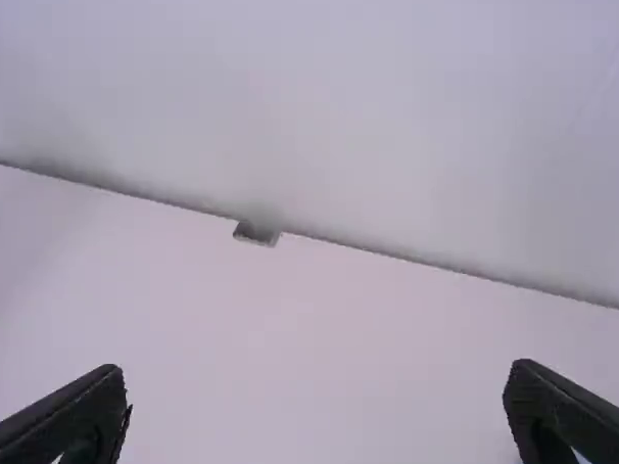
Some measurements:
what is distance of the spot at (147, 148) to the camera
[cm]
55.9

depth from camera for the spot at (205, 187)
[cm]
58.3

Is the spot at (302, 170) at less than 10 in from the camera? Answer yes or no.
no

